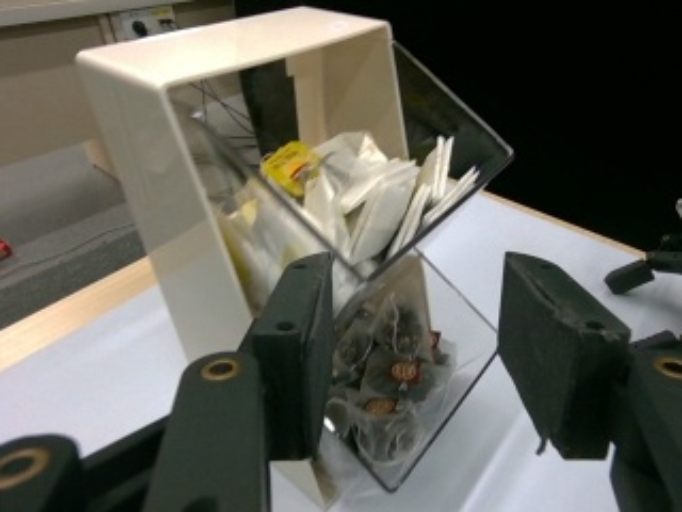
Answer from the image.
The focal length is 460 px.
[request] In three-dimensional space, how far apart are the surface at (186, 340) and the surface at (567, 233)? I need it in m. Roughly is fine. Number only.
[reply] 0.42
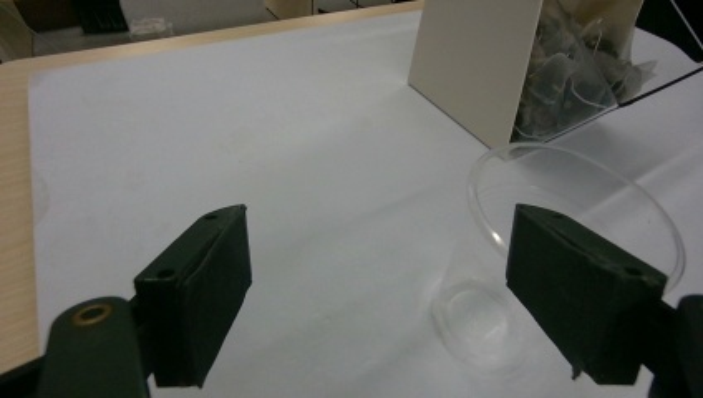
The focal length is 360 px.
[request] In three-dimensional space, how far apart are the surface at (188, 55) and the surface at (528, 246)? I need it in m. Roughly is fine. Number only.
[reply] 0.36
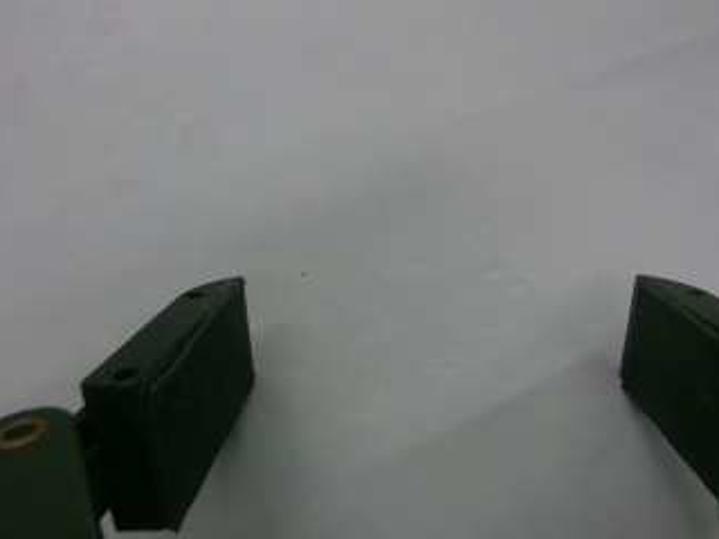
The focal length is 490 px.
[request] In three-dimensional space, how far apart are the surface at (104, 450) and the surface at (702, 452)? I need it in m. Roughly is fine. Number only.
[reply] 0.08
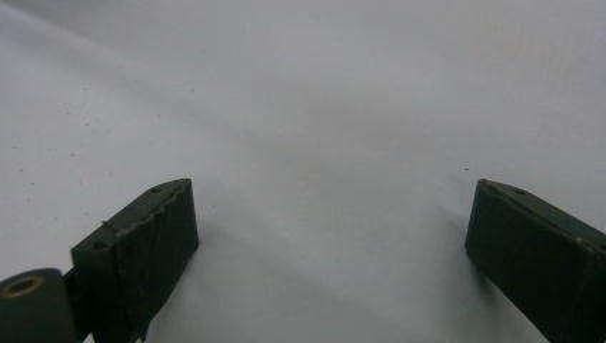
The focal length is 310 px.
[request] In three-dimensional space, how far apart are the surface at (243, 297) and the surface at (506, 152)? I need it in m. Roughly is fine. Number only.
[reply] 0.11
